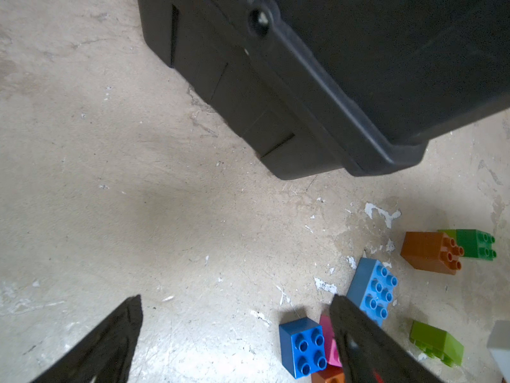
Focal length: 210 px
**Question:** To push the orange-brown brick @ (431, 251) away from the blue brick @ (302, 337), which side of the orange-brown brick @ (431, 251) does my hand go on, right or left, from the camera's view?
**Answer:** left

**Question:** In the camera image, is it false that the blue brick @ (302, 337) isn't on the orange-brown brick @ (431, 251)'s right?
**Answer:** no

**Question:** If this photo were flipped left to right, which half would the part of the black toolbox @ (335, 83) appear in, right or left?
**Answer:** left

